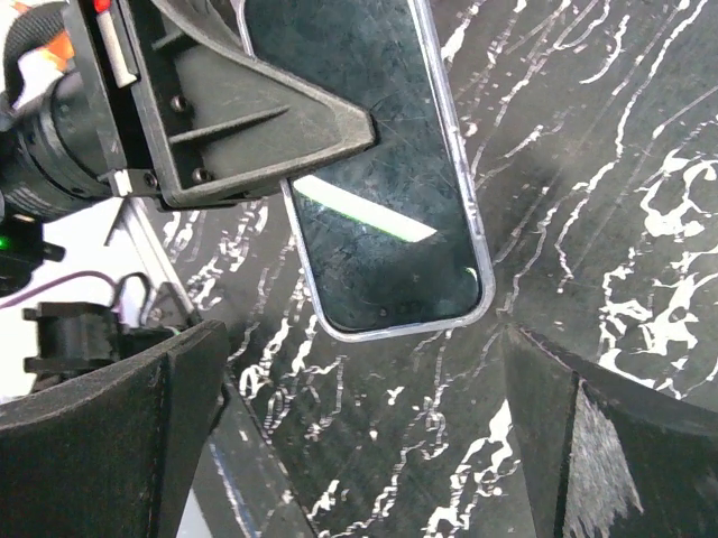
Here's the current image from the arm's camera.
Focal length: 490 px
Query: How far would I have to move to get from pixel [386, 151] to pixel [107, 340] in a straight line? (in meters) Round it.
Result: 0.38
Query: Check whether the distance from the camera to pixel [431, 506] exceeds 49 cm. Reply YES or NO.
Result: NO
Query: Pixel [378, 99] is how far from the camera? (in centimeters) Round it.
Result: 18
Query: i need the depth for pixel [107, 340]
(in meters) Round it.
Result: 0.45
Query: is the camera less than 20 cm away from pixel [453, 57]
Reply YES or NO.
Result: NO
